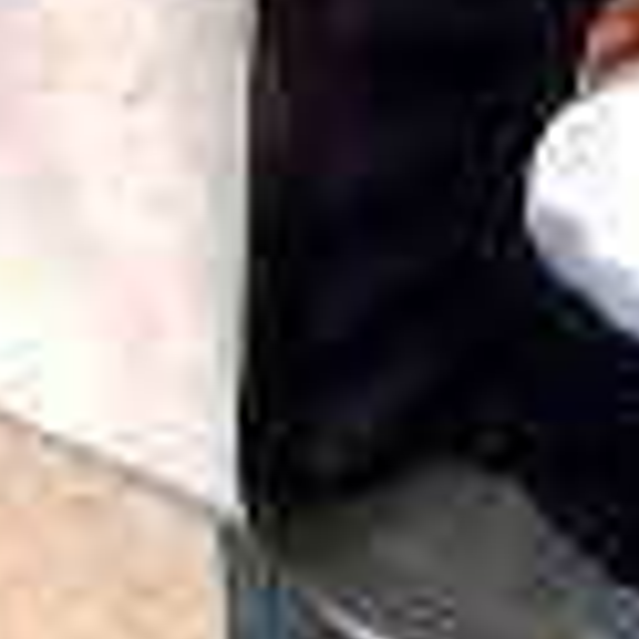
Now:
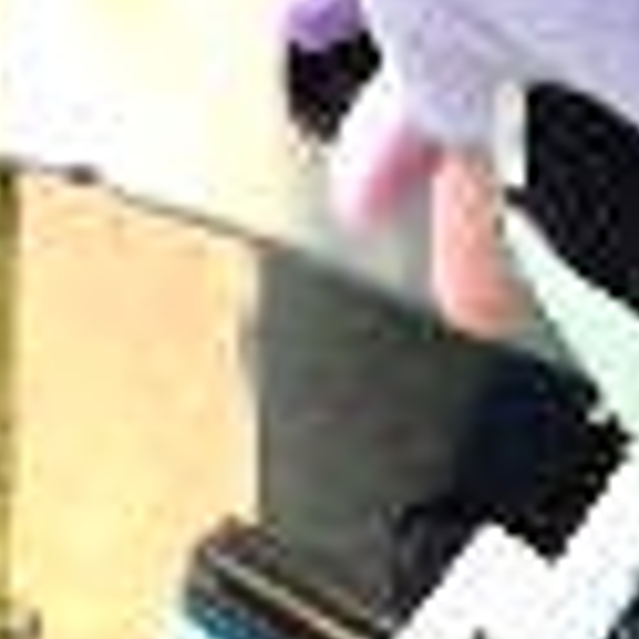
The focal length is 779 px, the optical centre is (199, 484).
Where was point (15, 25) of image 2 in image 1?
out of view
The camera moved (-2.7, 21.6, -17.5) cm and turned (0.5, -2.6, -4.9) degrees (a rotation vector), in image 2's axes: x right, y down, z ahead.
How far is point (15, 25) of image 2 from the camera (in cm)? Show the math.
Same point in image 1: out of view, so can't triangulate
Estimated depth ≈ 65.8 cm
